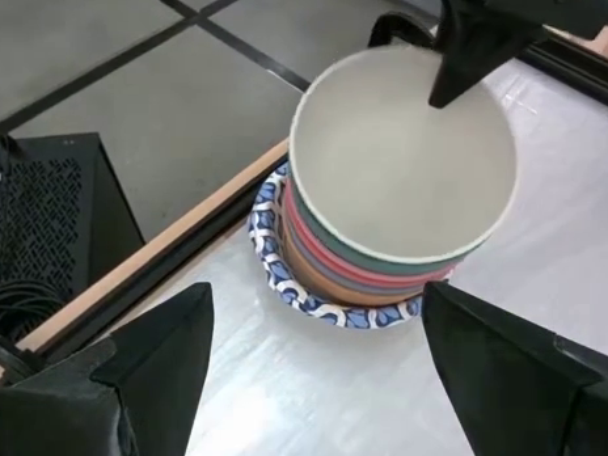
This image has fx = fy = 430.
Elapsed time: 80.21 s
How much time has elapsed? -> 80.21 s
Say the depth of point (578,203). In centimeters, please. Round it. -> 50 cm
What's the distance from my viewpoint to point (511,351) in centimeters? Round it. -> 7 cm
In this picture, how far from the camera is the cream bowl @ (401,155) in centimeters? Round it. -> 34 cm
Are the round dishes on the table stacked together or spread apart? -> Stacked together
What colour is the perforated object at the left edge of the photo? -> Black
Find the distance between point (520,401) and the camera. In centimeters, please. Round it. -> 7 cm
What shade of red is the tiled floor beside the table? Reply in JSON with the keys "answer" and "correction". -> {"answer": null, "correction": "The tiled floor is grey, not red."}
